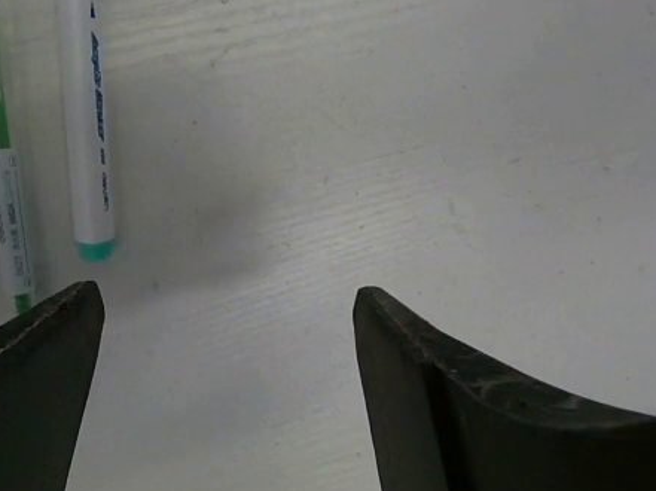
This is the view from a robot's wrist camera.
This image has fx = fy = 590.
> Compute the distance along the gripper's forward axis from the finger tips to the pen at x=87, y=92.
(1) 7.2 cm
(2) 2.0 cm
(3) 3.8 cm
1
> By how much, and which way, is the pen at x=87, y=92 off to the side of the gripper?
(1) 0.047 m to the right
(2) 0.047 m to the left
2
